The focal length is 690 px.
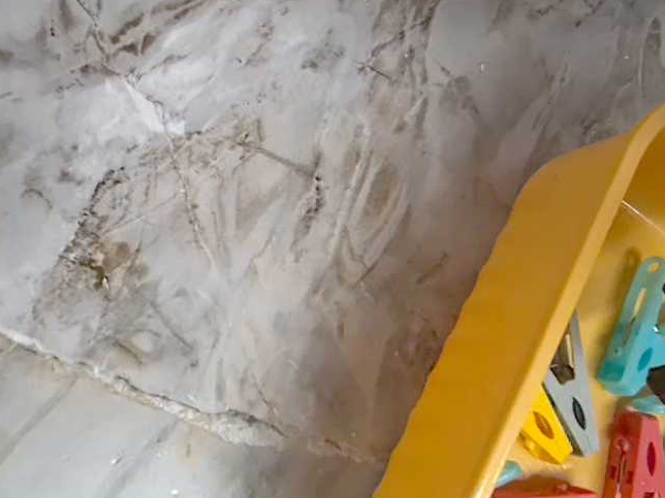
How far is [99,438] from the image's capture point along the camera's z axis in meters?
0.238

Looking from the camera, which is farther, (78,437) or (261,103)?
(261,103)

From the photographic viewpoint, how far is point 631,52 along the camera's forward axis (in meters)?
0.361

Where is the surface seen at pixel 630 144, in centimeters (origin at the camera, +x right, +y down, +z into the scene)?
(9.4, -3.4, 26.8)

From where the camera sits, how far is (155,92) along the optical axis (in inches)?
9.91

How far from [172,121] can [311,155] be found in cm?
5.8

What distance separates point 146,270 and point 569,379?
172 mm

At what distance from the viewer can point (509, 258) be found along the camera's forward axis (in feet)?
0.951

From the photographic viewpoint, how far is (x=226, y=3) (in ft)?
0.876

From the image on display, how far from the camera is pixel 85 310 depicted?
23.7 cm

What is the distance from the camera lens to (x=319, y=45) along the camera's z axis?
0.286 m

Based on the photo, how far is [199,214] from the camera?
0.849ft

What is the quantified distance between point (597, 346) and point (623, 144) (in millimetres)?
97

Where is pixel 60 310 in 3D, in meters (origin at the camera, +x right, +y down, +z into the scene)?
(-0.095, 0.021, 0.233)

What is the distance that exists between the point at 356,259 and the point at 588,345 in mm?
107

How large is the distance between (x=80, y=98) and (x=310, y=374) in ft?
0.428

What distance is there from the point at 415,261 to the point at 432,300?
0.016m

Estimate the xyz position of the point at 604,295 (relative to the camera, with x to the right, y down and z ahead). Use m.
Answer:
(0.107, 0.016, 0.341)

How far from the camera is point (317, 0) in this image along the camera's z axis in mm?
287

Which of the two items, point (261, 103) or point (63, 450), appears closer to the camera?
point (63, 450)
